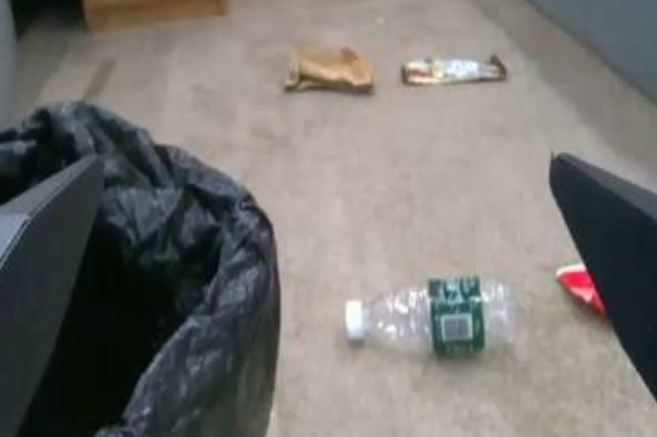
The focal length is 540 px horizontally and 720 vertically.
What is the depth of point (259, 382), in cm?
26.4
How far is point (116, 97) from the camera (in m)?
1.194
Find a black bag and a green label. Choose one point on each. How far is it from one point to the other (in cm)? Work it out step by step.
Black bag: pixel (140, 302), depth: about 34.9 cm
Green label: pixel (458, 315), depth: about 55.9 cm
Gap in the image plane: about 27.9 cm
Depth gap = 55.9 - 34.9 = 21.0 cm
Total distance = sqrt(gap in the image plane^2 + depth gap^2) = sqrt(27.9^2 + 21.0^2) = 34.9 cm
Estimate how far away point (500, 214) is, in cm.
77.5
